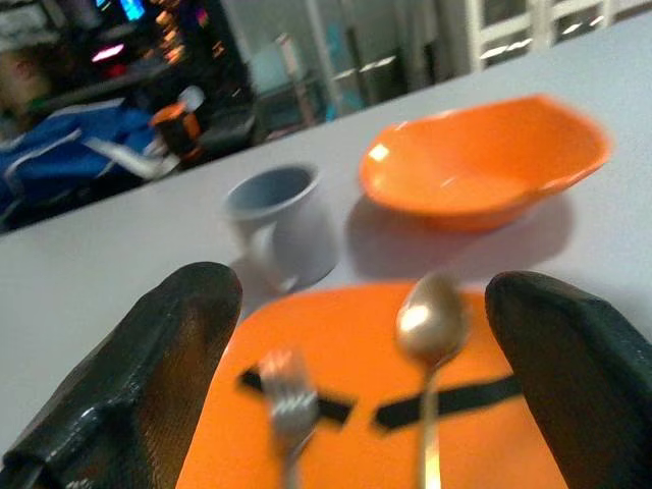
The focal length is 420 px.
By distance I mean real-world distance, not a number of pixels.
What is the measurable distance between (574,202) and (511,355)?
30.3 cm

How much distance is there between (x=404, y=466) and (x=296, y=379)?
8.5 cm

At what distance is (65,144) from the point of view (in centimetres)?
72.0

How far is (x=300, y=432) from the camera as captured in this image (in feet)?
0.759

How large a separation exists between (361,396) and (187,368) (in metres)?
0.187

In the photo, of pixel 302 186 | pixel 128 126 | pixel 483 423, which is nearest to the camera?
pixel 483 423

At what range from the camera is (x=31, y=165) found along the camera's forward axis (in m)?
0.709

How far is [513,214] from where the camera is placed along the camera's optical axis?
312mm

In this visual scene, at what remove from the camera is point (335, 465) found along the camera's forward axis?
21.4cm

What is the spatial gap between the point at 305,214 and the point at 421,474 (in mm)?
189

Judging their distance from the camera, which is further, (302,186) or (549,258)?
(302,186)

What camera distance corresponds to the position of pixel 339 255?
0.373 m

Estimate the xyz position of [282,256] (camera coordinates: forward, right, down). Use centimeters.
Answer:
(32.2, -3.6, 0.8)

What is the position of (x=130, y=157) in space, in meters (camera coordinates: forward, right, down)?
(0.752, -0.360, -0.161)

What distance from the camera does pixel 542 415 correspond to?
0.082 m

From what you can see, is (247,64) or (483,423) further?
(247,64)

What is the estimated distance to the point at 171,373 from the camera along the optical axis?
66 millimetres

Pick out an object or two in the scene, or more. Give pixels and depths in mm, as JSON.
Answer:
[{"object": "thin black strip", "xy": [448, 401], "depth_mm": 224}]
